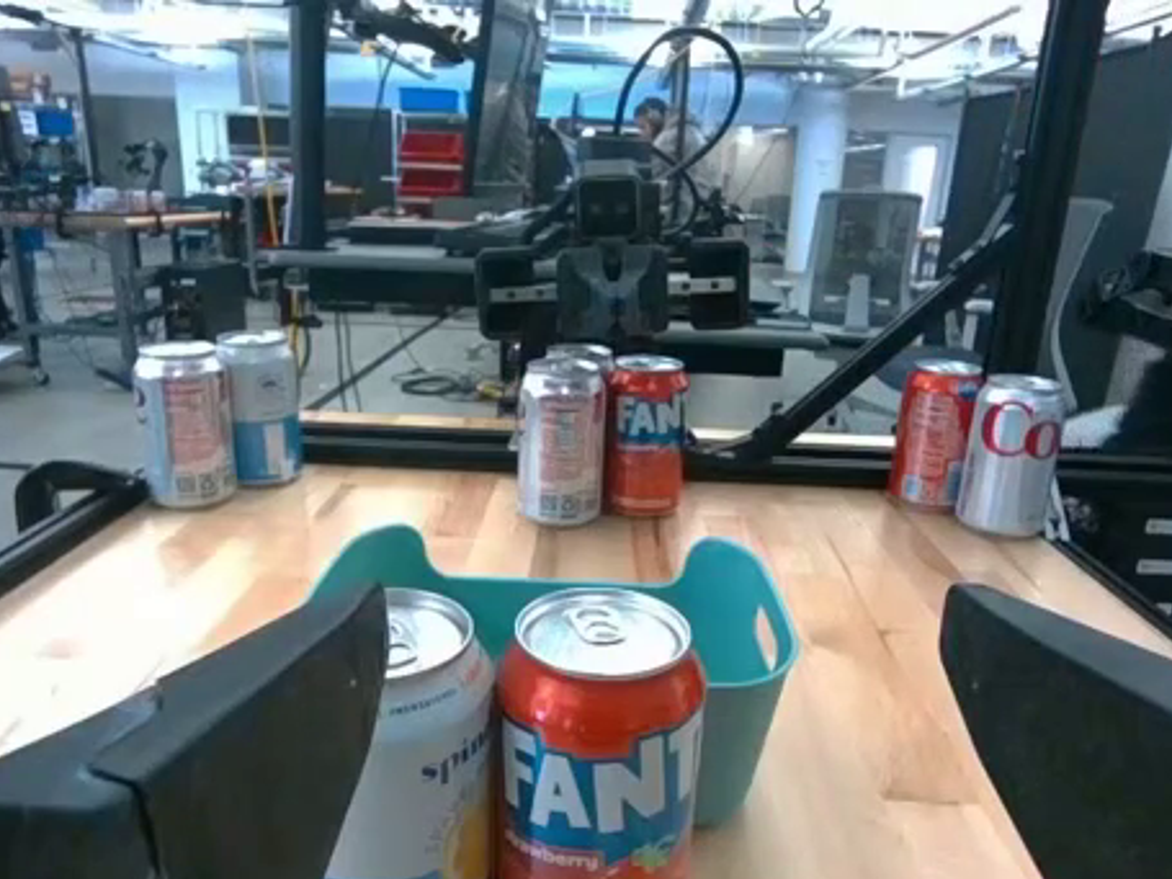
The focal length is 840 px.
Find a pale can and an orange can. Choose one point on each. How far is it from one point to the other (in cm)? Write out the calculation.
Pale can: pixel (258, 359), depth ~ 66.6 cm
Orange can: pixel (601, 686), depth ~ 22.7 cm
Offset in the image plane ~ 30.9 cm
Depth offset = 66.6 - 22.7 = 43.9 cm
Straight-line distance = sqrt(offset in the image plane**2 + depth offset**2) = sqrt(30.9**2 + 43.9**2) = 53.7 cm
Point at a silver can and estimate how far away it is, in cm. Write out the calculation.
Location: (1013, 442)
Edges: (996, 531), (1026, 377)
Size in pixels = sqrt((1026 - 996)**2 + (531 - 377)**2) = 157 px
Actual size ~ 12.3 cm
Depth = focal length * actual size / size in pixels = 840 * 12.3 / 157 = 65.8 cm
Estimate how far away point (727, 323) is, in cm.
59.7
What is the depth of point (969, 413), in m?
0.679
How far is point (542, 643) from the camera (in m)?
0.238
